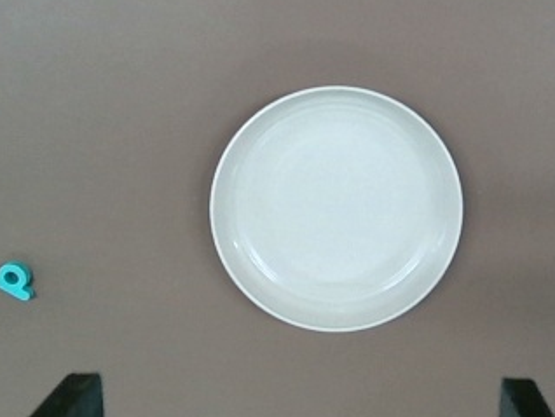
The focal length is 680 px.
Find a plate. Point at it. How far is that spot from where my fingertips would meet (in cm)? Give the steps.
Where the fingertips would meet: at (307, 393), depth ≈ 16.4 cm
Plate: at (337, 201), depth ≈ 54.8 cm
Ahead = object depth − fingertip depth = 54.8 − 16.4 = 38.4 cm
Right of the fingertips ≈ -0.1 cm
Down from the fingertips ≈ -1.6 cm
Total distance = √(ahead² + right² + down²) = √(38.4² + (-0.1)² + (-1.6)²) = 38.4 cm
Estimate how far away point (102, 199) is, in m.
0.549
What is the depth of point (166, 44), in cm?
53.1
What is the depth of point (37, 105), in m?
0.536
